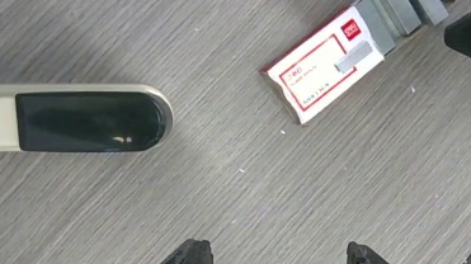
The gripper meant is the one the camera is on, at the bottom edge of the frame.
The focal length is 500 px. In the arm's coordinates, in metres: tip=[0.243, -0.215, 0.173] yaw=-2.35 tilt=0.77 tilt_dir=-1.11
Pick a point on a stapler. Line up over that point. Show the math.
Stapler: pixel (22, 119)
Spot straight below the gripper: (199, 180)
Offset right in the picture ≈ -0.084 m
Offset up in the picture ≈ 0.037 m
Picture right, in the arm's axes = (cos(yaw), sin(yaw)) = (cos(-2.35), sin(-2.35)) = (-0.703, -0.711)
Picture up, in the arm's axes = (-sin(yaw), cos(yaw)) = (0.711, -0.703)
Move = offset right × picture right + offset up × picture up = -0.084 × (-0.703, -0.711) + 0.037 × (0.711, -0.703) = (0.085, 0.034) m
Target = tip + move = (0.243, -0.215) + (0.085, 0.034) = (0.328, -0.181) m
Length of the move = √(0.085² + 0.034²) = 0.092 m
Already lined up (within 0.02 m)? 0.092 ≥ 0.02, so no
